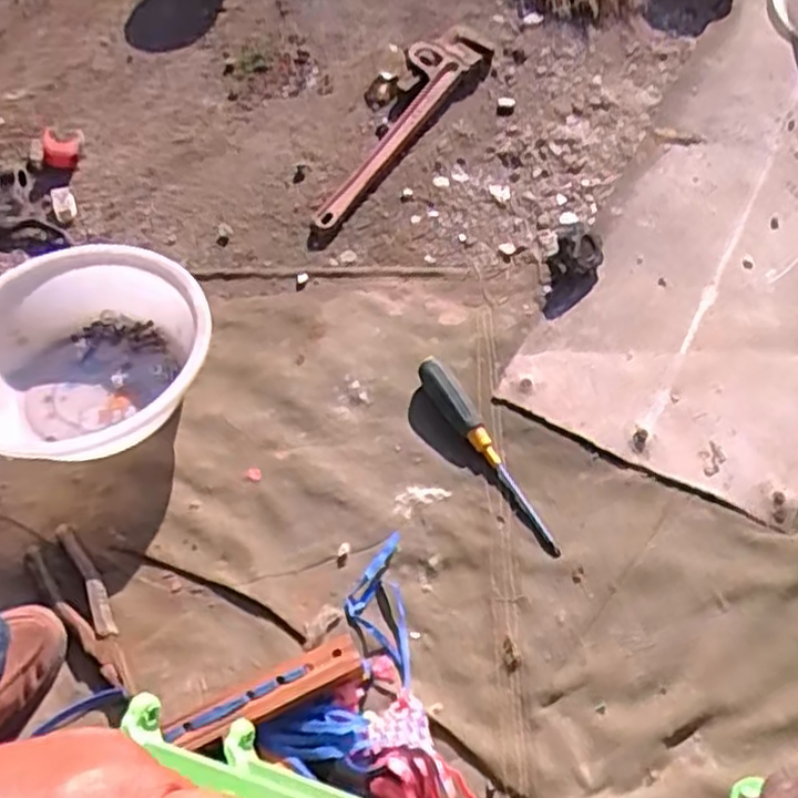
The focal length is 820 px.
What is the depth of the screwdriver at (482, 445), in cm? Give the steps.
Edge pixels: (422, 361), (559, 554)
True size across the line of sight ≈ 22.5 cm
Size in pixels = √((559 - 422)² + (554 - 361)²) = 237 px
Depth = focal length · true size / size in pixels = 820 · 22.5 / 237 = 77.8 cm
